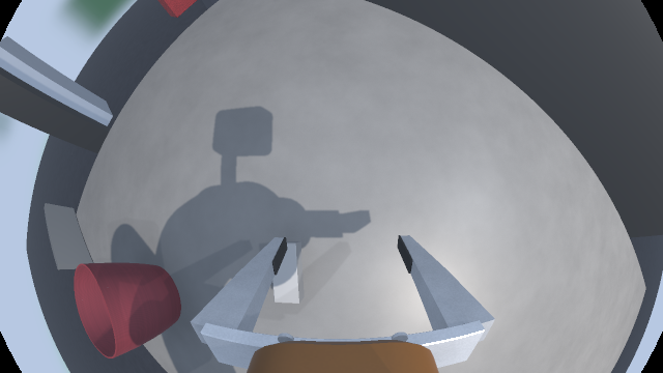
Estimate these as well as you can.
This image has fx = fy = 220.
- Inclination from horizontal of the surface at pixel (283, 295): 0°
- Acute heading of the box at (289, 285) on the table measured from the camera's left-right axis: 87°
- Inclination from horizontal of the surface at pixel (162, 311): 84°
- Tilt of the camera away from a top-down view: 11°
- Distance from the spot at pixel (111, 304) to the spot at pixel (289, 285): 16.4 cm
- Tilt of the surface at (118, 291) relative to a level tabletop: 89°
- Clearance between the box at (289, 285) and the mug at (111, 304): 12.8 cm
